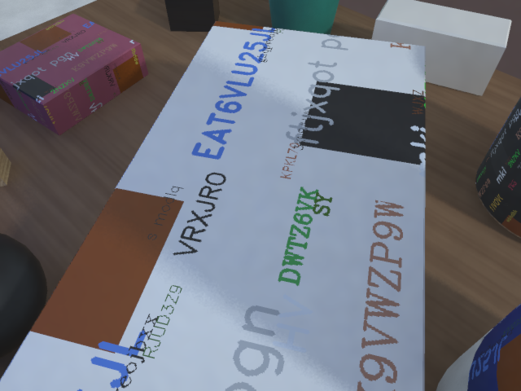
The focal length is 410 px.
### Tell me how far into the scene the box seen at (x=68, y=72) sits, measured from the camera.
Approximately 27.4 centimetres

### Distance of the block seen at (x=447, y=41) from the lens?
Approximately 27.7 centimetres

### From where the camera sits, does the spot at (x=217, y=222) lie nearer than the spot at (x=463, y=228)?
Yep

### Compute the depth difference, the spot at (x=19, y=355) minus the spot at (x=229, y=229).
Approximately -2.7 centimetres

